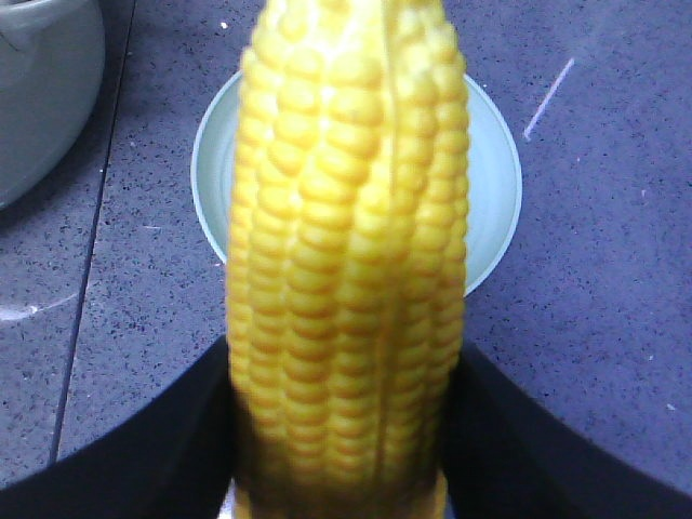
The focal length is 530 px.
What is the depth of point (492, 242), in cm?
31.6
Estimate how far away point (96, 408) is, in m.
0.283
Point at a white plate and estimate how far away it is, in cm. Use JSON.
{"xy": [493, 159], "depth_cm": 34.1}
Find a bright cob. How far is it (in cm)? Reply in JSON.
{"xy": [347, 253], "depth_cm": 8.3}
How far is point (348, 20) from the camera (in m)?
0.079
